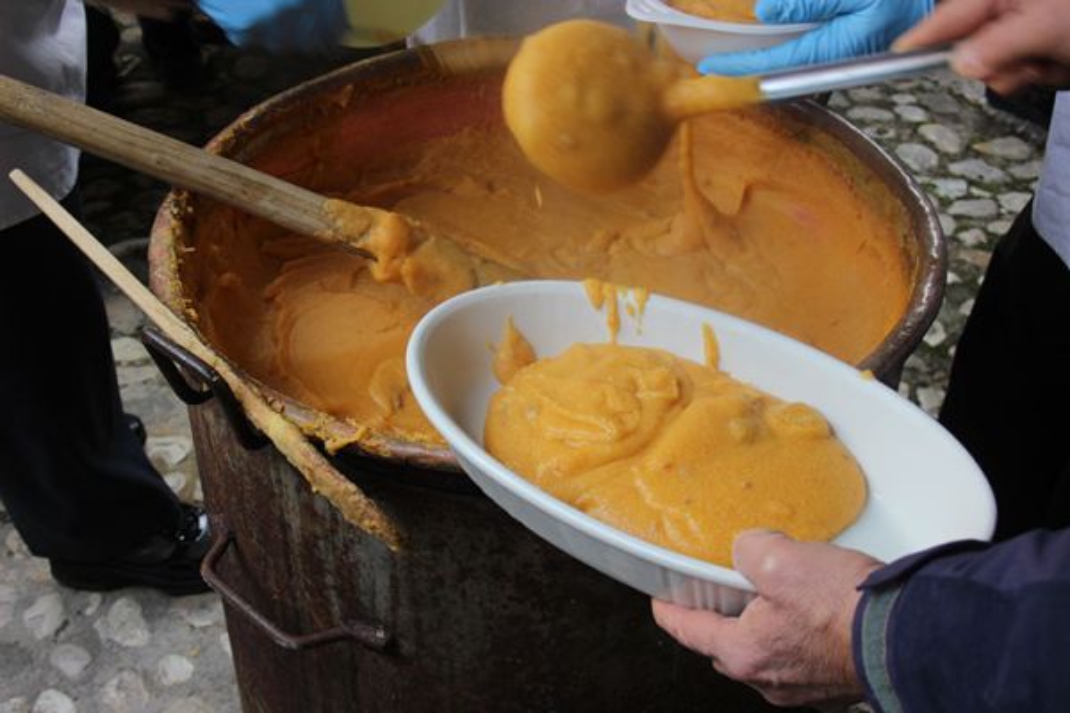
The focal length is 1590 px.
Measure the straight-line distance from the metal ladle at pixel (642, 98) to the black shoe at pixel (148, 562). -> Just about 83.3 cm.
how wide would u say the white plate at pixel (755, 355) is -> Best guess: 18.3 cm.
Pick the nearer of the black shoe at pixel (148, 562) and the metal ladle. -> Pretty sure it's the metal ladle.
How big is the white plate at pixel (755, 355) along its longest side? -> I make the white plate at pixel (755, 355) about 37.6 cm.
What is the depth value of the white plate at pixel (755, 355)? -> I'd estimate 105.8 cm.
